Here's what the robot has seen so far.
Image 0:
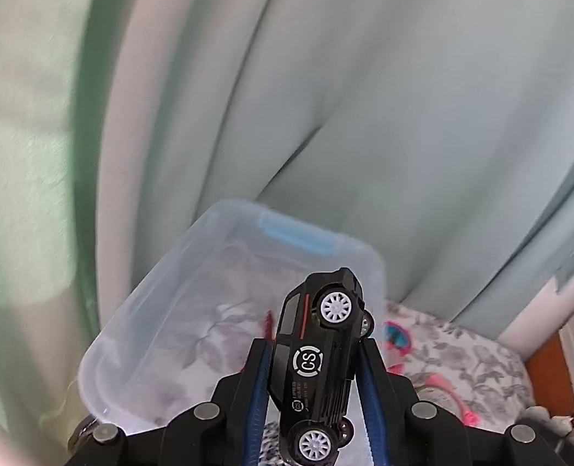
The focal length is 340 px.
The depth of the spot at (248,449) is 2.6 inches.
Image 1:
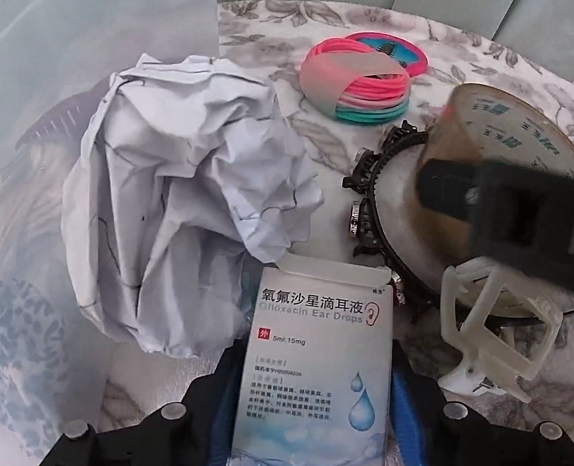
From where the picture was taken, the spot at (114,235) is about 2.9 inches away.
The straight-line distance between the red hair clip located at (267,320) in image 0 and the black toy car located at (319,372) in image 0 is 14.3 inches.
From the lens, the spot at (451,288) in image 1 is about 4.4 inches away.
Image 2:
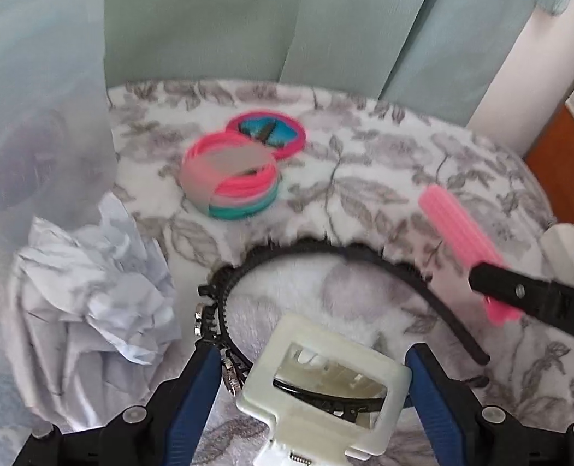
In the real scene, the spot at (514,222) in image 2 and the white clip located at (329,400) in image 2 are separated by 10.8 inches, point to point.
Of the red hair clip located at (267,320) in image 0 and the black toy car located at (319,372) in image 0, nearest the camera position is the black toy car.
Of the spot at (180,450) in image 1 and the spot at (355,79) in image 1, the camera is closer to the spot at (180,450) in image 1.
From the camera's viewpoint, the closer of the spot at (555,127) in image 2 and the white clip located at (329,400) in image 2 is the white clip located at (329,400) in image 2.
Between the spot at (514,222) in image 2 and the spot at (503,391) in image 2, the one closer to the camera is the spot at (503,391) in image 2.
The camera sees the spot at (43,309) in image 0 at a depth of 12.2 inches.
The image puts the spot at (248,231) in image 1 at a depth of 3.2 inches.
